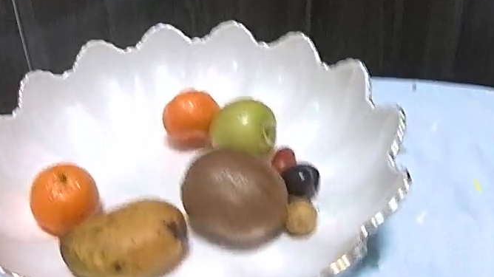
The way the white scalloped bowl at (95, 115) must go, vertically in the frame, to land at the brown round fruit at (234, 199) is down.
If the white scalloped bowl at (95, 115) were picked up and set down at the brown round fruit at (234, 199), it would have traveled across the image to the right.
